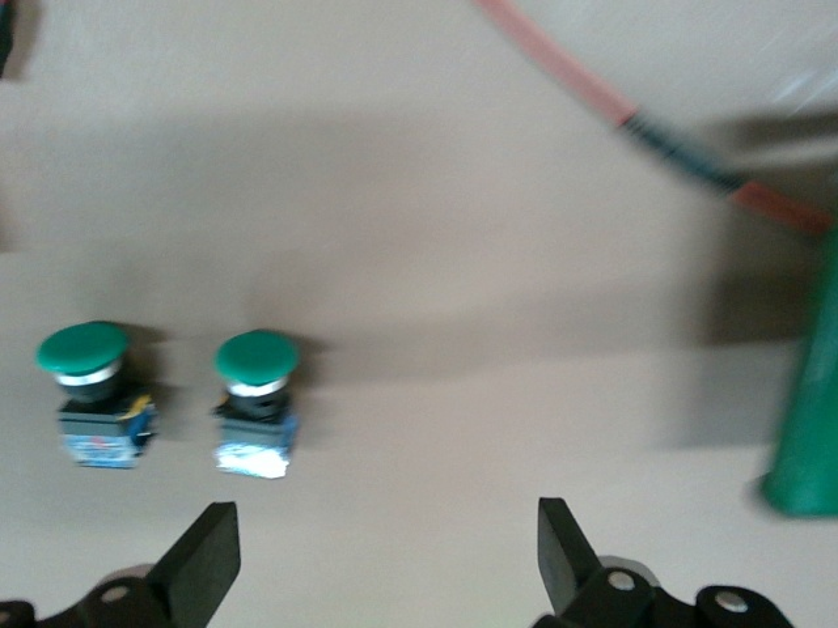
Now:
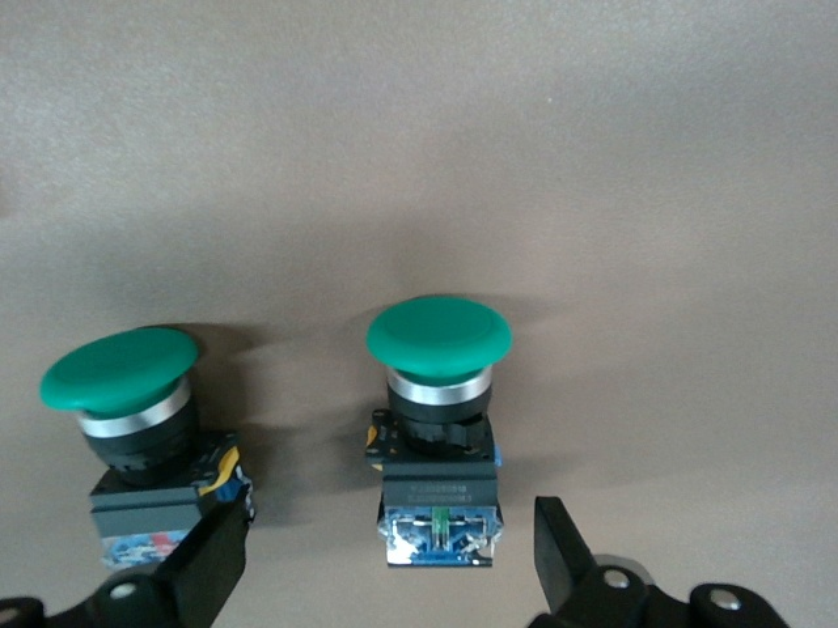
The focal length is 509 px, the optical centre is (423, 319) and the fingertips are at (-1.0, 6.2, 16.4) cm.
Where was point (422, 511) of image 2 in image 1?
[241, 446]
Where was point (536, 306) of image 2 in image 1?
[321, 344]
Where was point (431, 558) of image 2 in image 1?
[247, 471]
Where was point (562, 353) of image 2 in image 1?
[336, 371]
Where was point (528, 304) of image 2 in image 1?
[317, 342]
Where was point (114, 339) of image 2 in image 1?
[79, 329]
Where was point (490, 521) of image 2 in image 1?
[278, 456]
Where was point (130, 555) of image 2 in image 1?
[79, 445]
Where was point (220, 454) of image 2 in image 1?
[135, 398]
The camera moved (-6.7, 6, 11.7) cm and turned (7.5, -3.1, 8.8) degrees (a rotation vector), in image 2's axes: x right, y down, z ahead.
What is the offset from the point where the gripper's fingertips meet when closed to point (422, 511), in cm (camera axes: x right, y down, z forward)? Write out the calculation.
Match in image 1: (241, 446)
Lens distortion: small
With the camera's turn undone = (241, 446) rotated by (-7.5, 3.1, -8.8) degrees = (291, 542)
Parallax in x = 291 − 422 = -131 px
Pixels from centre = 291 − 423 = -132 px
Depth = (focal length × move right − pixels from centre × move ahead) / parallax = (509 × (-6.7) − (-132) × 11.7) / (-131) = (-3410.3 − (-1544.4)) / (-131) = -1865.9 / (-131) = 14.2 cm
Right of the camera = (x − centre x) × depth / focal length = (422 − 423) × 14.2 / 509 = 0.0 cm
Down from the camera = (y − centre y) × depth / focal length = (511 − 319) × 14.2 / 509 = 5.4 cm
From the fingertips = (right, down, depth) − fingertips = (0.0, 5.4, 14.2) − (-1.0, 6.2, 16.4) = (1.0, -0.8, -2.2) cm
Is that point where the fingertips would close? yes
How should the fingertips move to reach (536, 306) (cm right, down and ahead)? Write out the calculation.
Match in image 1: (321, 344)
Lens distortion: small
With the camera's turn undone = (321, 344) rotated by (-7.5, 3.1, -8.8) degrees = (358, 424)
Parallax in x = 358 − 536 = -178 px
Pixels from centre = 358 − 423 = -65 px
Depth = (focal length × move right − pixels from centre × move ahead) / parallax = (509 × (-6.7) − (-65) × 11.7) / (-178) = (-3410.3 − (-760.5)) / (-178) = -2649.8 / (-178) = 14.9 cm
Right of the camera = (x − centre x) × depth / focal length = (536 − 423) × 14.9 / 509 = 3.3 cm
Down from the camera = (y − centre y) × depth / focal length = (306 − 319) × 14.9 / 509 = -0.4 cm
From the fingertips = (right, down, depth) − fingertips = (3.3, -0.4, 14.9) − (-1.0, 6.2, 16.4) = (4.3, -6.6, -1.5) cm
Is that point where the fingertips would close? no
